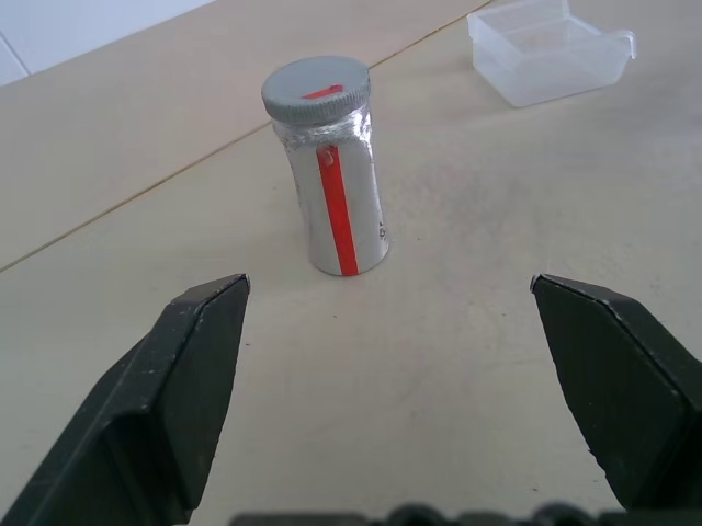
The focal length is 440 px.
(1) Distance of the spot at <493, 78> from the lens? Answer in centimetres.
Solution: 35.7
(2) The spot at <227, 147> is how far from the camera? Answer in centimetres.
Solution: 36.0
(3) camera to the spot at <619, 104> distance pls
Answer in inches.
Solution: 12.5
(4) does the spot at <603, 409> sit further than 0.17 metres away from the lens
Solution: No
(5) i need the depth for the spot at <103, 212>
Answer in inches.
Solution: 12.8
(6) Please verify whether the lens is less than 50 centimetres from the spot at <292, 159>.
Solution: Yes
